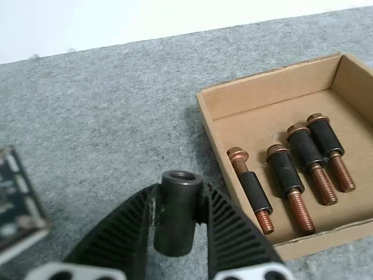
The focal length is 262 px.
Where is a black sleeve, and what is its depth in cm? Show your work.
Position in the image: (176, 218)
Edges: (173, 256), (182, 171)
Size in the image = √((182 − 173)² + (256 − 171)²) = 85 px
Real size ≈ 4.0 cm
Depth = focal length × real size / size in the image = 262 × 4.0 / 85 = 12.3 cm
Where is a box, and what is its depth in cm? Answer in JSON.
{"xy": [274, 96], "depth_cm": 26.7}
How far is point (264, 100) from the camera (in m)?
0.268
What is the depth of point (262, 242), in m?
0.088
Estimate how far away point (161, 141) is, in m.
0.263
